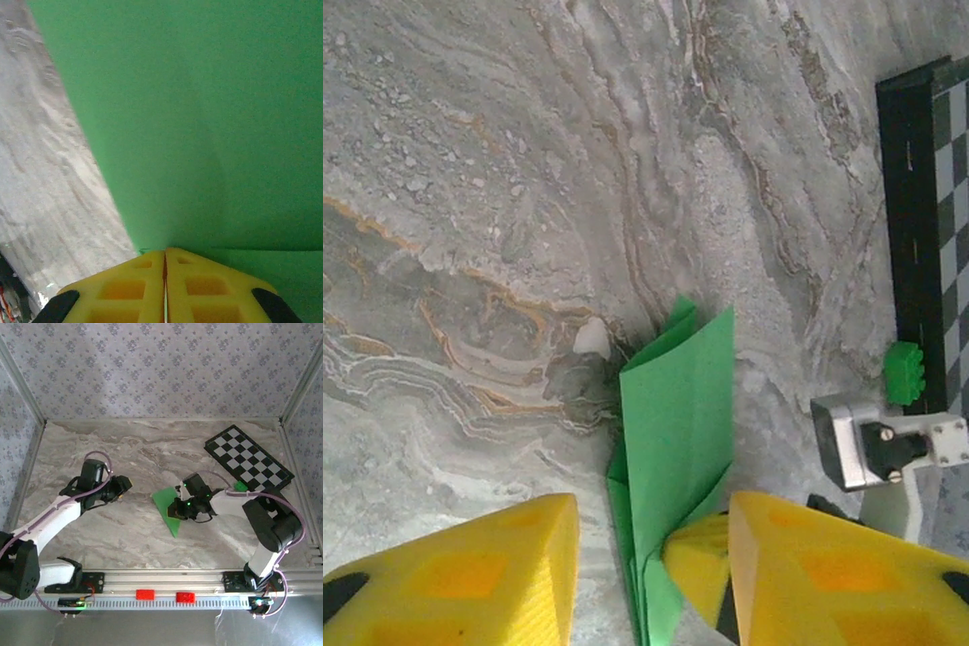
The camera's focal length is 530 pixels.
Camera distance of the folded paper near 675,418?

0.259 m

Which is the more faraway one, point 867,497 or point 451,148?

point 867,497

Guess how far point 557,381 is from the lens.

0.225 m

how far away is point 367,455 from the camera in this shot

0.173 m

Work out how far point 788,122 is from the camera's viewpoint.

0.330 m

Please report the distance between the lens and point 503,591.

0.061 m

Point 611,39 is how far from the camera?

0.228 m

